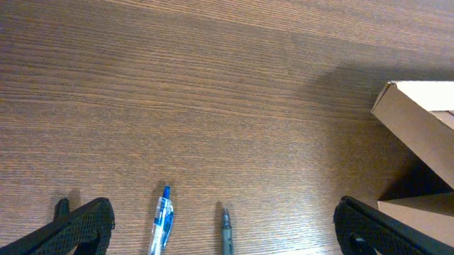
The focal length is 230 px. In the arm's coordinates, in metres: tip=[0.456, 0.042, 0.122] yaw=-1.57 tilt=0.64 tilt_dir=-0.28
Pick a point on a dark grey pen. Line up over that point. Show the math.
Dark grey pen: at (225, 229)
Where the gripper would land: (199, 183)
Offset right in the picture: about 0.025 m
Offset up in the picture: about -0.043 m
Picture right, in the arm's axes = (cos(yaw), sin(yaw)) = (cos(-1.57), sin(-1.57)) = (0.001, -1.000)
Picture up, in the arm's axes = (-sin(yaw), cos(yaw)) = (1.000, 0.001)
Move = offset right * picture right + offset up * picture up = 0.025 * (0.001, -1.000) + (-0.043) * (1.000, 0.001) = (-0.043, -0.025) m
New position = tip + move = (0.456, 0.042) + (-0.043, -0.025) = (0.413, 0.017) m
Length of the move = sqrt((-0.043)^2 + (-0.025)^2) = 0.050 m
Lined up before the move (within 0.02 m)? 0.050 >= 0.02, so no
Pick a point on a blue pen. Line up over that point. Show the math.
Blue pen: at (163, 224)
Where the gripper would land: (199, 183)
Offset right in the picture: about -0.032 m
Offset up in the picture: about -0.035 m
Picture right, in the arm's axes = (cos(yaw), sin(yaw)) = (cos(-1.57), sin(-1.57)) = (0.001, -1.000)
Picture up, in the arm's axes = (-sin(yaw), cos(yaw)) = (1.000, 0.001)
Move = offset right * picture right + offset up * picture up = -0.032 * (0.001, -1.000) + (-0.035) * (1.000, 0.001) = (-0.035, 0.032) m
New position = tip + move = (0.456, 0.042) + (-0.035, 0.032) = (0.421, 0.074) m
Length of the move = sqrt((-0.035)^2 + 0.032^2) = 0.047 m
Lined up before the move (within 0.02 m)? 0.047 >= 0.02, so no
